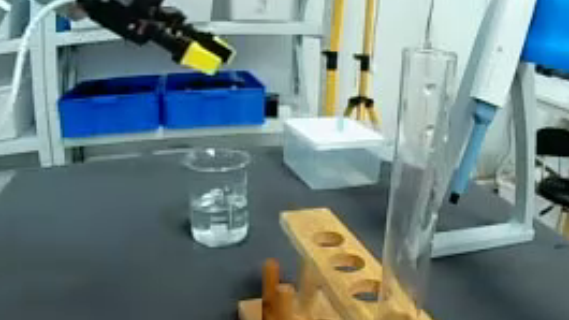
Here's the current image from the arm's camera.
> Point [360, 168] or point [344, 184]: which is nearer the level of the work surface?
point [344, 184]
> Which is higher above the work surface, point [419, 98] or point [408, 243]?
point [419, 98]
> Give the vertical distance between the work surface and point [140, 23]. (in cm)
21.4
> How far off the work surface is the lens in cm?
21.6
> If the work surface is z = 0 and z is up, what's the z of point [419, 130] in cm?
17.8
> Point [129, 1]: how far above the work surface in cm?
24.1
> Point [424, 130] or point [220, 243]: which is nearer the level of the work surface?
point [220, 243]
